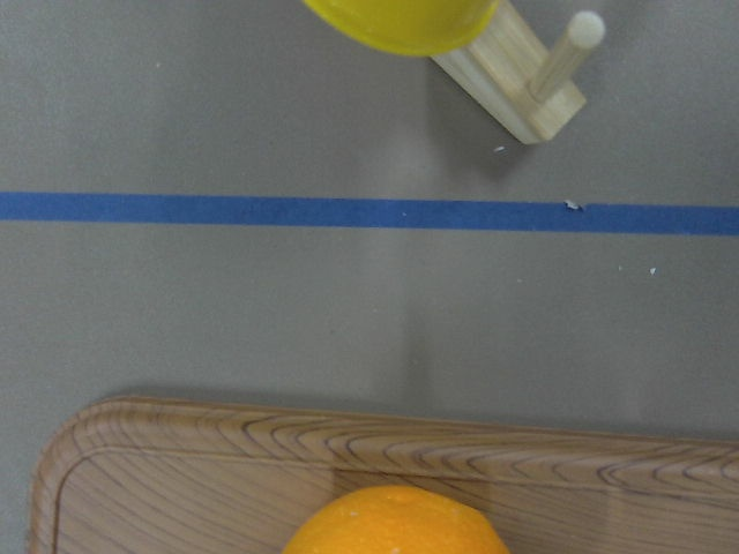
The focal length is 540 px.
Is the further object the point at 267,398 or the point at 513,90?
the point at 267,398

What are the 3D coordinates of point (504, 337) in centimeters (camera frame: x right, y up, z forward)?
(4.7, -2.0, 18.7)

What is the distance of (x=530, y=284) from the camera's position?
0.187 meters

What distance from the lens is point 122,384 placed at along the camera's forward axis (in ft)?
0.621

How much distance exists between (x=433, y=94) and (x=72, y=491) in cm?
18.0

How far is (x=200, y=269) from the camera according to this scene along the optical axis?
0.189m

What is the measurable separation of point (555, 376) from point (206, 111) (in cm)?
15.4

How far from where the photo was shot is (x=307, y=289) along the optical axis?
18.9 centimetres

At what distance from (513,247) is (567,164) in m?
0.035

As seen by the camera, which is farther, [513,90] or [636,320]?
[636,320]

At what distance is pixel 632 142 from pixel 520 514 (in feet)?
0.431

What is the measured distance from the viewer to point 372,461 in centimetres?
17.3

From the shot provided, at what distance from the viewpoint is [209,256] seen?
189 millimetres

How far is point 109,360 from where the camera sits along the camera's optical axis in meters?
0.190

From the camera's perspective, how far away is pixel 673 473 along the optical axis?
172mm

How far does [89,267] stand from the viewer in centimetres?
19.0

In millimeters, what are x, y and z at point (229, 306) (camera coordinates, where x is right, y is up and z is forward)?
(-49, -10, 189)

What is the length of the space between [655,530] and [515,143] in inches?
5.33

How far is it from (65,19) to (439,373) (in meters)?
0.183

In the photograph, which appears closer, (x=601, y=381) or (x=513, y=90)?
(x=513, y=90)

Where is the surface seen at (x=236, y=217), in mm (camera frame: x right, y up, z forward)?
(-47, 22, 188)
